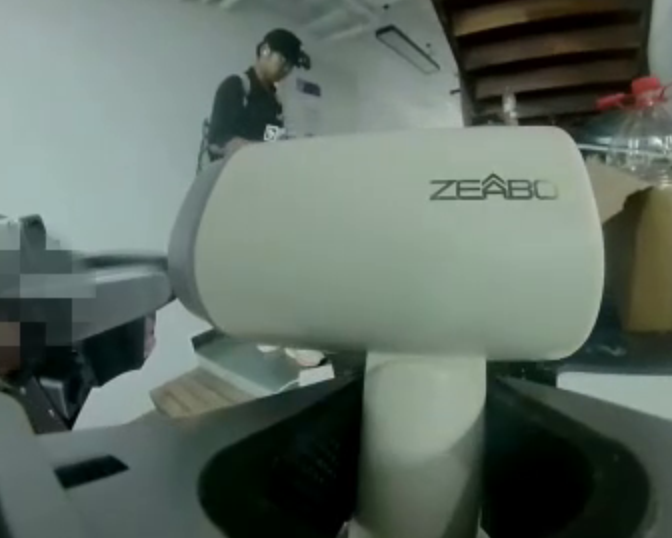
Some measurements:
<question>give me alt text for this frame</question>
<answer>Wrist-camera view of an off-white ZEABO hair dryer up close, with a person in a black cap behind it.</answer>
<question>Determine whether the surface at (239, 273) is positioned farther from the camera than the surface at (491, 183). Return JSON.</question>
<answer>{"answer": true}</answer>
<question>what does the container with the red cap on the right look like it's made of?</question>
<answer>It looks like clear plastic.</answer>
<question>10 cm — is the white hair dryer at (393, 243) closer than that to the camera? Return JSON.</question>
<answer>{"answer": true}</answer>
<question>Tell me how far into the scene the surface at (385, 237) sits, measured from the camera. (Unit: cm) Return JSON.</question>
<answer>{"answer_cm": 7.3}</answer>
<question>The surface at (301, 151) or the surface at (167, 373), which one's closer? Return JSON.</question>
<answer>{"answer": "surface at (301, 151)"}</answer>
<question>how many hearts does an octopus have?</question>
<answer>An octopus has three hearts.</answer>
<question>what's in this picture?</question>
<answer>A pale hair dryer fills the middle of the view above dark gripper parts, with a person in dark clothes standing by a white wall and a wooden slatted structure at upper right.</answer>
